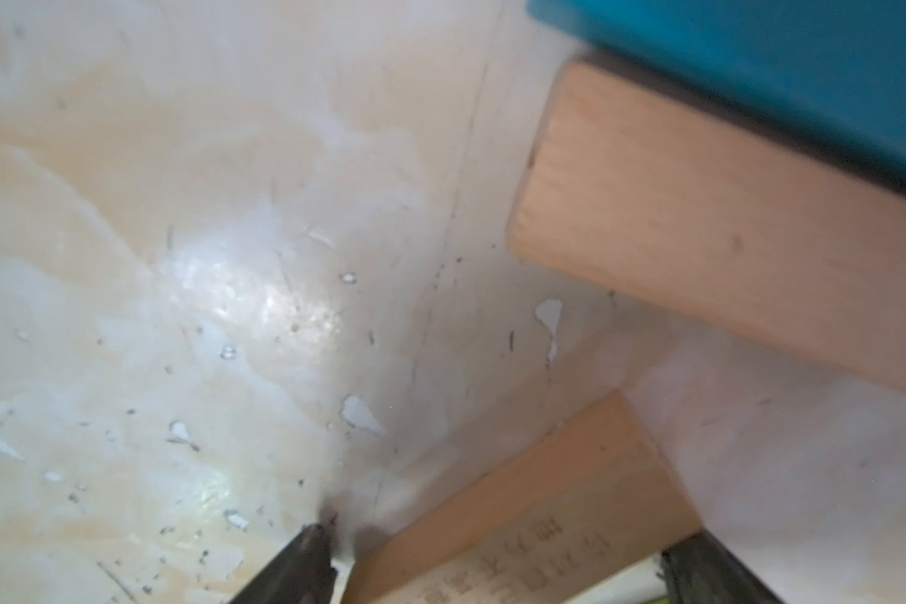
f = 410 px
Q: The teal bar at column 843, row 75 left of gripper?
A: No.
Q: In the frame, which way do you look from the plain tan block at column 750, row 231 to find the teal bar at column 843, row 75: down or up?
A: up
Q: To line up with the plain tan block at column 750, row 231, should the gripper sidestep left or right?
A: right
